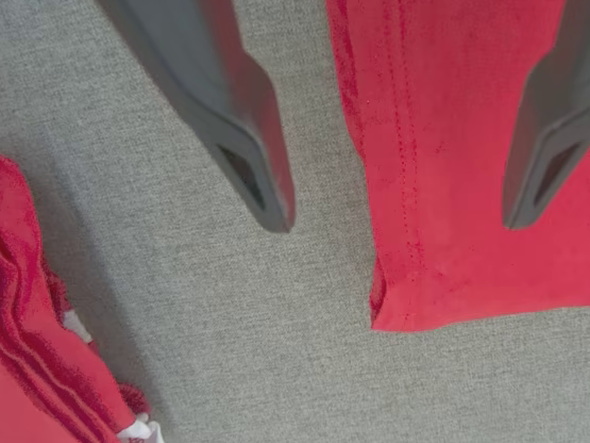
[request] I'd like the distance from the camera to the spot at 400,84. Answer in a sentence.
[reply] Looking through the camera, the spot at 400,84 is about 16.2 cm away.
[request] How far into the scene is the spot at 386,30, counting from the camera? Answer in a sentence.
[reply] The distance from the camera to the spot at 386,30 comes out to 15.6 cm.
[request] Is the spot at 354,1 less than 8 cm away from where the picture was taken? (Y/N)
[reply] N
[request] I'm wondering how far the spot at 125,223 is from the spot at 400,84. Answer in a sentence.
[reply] The segment joining the spot at 400,84 and the spot at 125,223 has a length of 11.5 cm.
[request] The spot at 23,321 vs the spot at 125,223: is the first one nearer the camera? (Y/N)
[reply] Y
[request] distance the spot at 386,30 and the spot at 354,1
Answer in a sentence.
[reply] Measured in 3D, the distance from the spot at 386,30 to the spot at 354,1 is 1.2 cm.
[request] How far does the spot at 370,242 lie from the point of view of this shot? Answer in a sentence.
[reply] The photo places the spot at 370,242 at a depth of 19.8 cm.
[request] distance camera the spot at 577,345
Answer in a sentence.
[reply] The z-distance from the camera to the spot at 577,345 is 20.9 cm.
